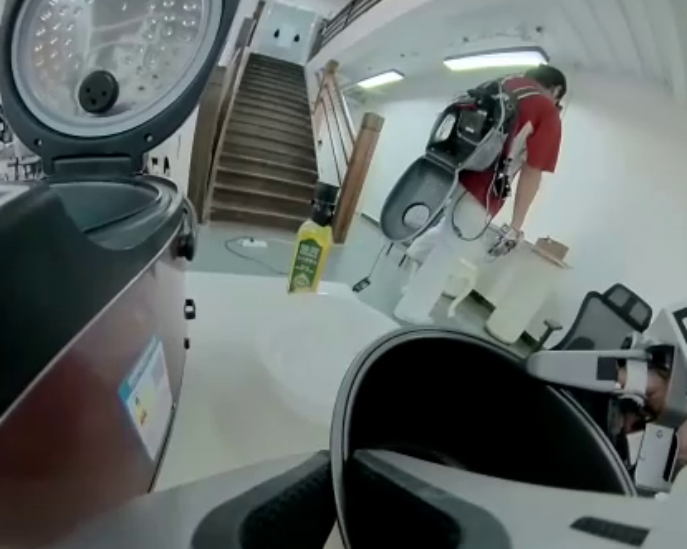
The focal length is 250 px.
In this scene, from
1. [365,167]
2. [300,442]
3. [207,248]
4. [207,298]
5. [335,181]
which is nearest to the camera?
[300,442]

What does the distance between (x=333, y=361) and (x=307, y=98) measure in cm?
476.6

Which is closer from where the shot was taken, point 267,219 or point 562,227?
point 562,227

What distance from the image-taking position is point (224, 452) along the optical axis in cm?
17.1

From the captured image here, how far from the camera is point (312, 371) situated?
29.9 centimetres

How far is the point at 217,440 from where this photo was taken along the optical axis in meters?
0.179

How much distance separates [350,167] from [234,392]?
246.3 cm

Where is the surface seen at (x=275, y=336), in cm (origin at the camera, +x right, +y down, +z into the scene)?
(-9.7, 8.6, 34.1)

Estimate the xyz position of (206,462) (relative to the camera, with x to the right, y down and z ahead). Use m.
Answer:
(-0.119, 0.154, 0.157)

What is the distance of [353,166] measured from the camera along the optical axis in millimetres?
2380

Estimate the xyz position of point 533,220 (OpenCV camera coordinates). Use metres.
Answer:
(1.682, -0.551, 1.970)

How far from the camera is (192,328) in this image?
30.3cm

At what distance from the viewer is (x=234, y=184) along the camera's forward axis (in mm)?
2419

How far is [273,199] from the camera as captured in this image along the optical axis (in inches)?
100.70

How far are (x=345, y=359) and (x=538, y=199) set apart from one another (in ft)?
8.235

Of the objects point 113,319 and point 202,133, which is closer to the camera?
point 113,319

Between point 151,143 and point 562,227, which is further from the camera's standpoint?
point 562,227

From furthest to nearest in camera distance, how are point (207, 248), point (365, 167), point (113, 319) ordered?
1. point (365, 167)
2. point (207, 248)
3. point (113, 319)

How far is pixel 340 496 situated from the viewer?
7.8cm

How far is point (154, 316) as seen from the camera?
0.105 metres

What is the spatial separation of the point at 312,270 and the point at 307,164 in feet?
9.958

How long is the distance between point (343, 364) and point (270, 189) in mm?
2614

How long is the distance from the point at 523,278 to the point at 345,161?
2060 millimetres
